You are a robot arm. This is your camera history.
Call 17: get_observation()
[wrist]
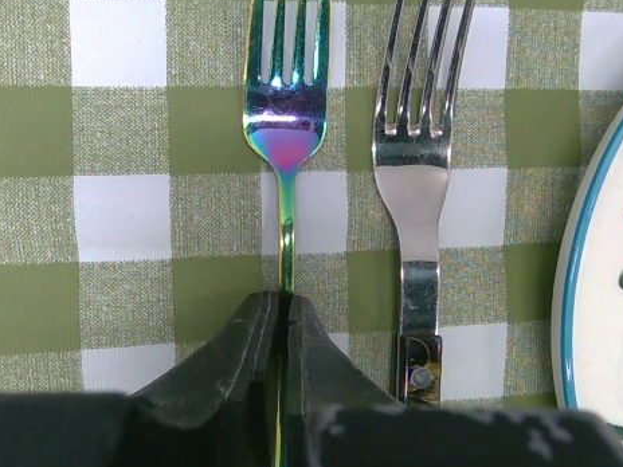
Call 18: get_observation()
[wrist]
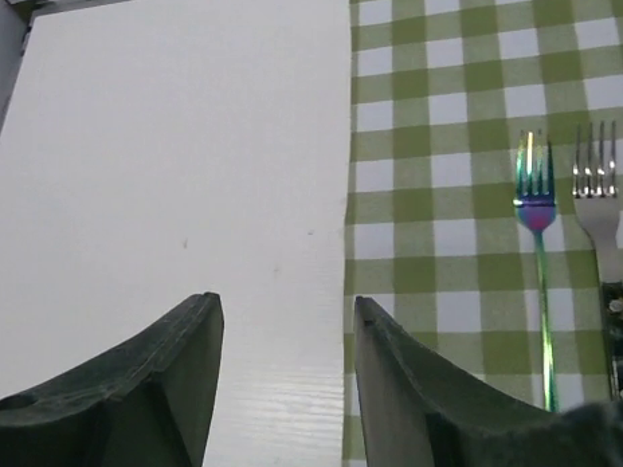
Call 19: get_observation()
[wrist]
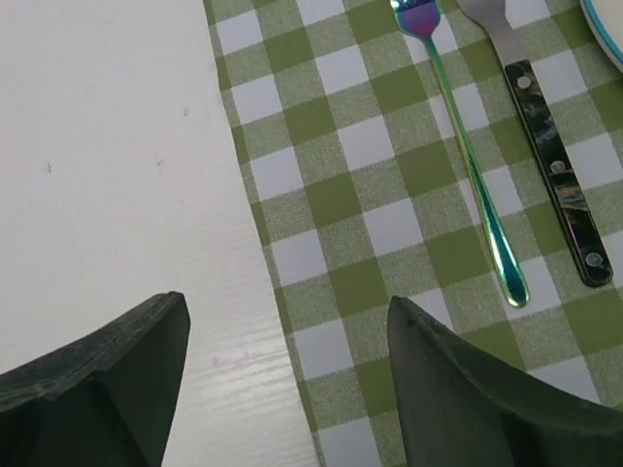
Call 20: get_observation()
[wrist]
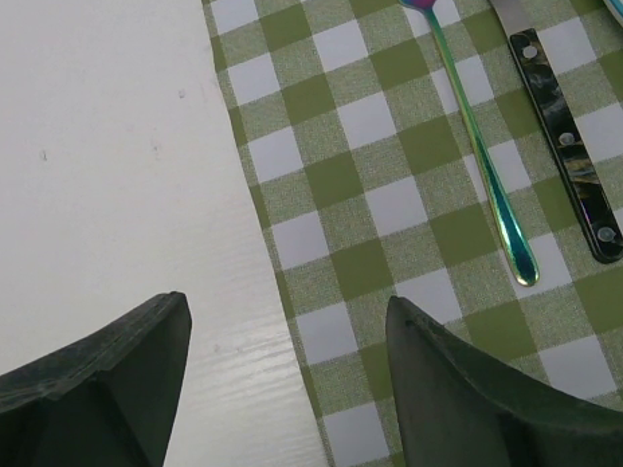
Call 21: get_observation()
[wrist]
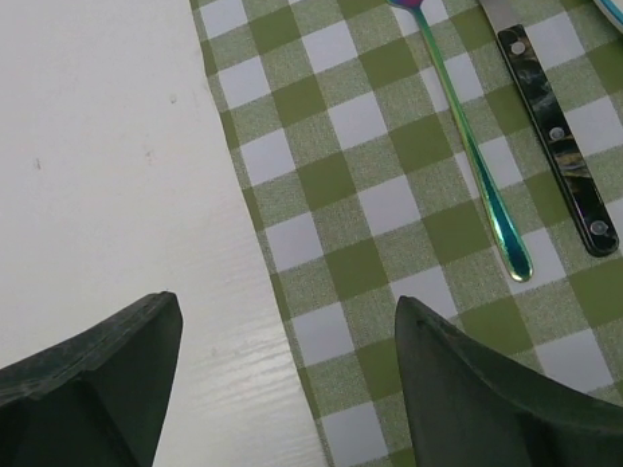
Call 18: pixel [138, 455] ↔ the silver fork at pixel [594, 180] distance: 0.32m
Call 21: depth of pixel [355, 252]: 0.26m
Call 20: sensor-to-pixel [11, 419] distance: 0.06m
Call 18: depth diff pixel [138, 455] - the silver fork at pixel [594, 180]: -0.24m
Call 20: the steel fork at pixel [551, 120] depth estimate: 0.24m
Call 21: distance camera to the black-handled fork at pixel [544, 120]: 0.24m
